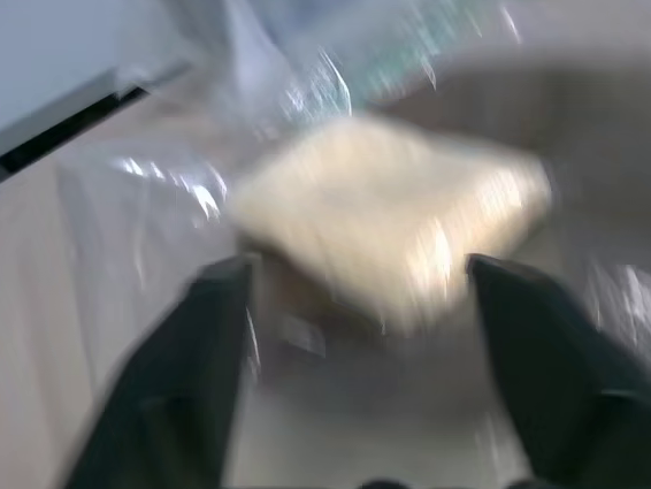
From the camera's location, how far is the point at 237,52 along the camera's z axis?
0.854 ft

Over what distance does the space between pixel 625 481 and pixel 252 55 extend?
0.258 metres

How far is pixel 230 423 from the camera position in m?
0.081

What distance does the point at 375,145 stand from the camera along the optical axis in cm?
18.8

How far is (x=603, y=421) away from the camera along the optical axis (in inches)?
2.77

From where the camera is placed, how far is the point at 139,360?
71 mm

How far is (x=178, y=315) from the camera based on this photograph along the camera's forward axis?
77 millimetres

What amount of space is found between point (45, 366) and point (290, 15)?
23.1 cm

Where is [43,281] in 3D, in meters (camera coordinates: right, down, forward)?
(-0.168, 0.022, 0.267)

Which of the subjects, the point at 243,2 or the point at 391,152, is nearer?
the point at 391,152

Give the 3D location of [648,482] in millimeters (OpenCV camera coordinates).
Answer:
(48, 35, 66)

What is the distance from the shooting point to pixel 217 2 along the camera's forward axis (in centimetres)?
26.9

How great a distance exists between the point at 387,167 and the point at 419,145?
0.059 ft

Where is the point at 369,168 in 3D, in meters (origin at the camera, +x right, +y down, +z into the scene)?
(0.017, -0.030, 0.176)

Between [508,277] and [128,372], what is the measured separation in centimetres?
7.1

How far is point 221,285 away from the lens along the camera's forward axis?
85 mm

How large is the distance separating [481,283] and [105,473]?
7.7 centimetres

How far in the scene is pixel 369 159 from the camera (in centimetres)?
18.2

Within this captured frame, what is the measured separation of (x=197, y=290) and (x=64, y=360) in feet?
0.566
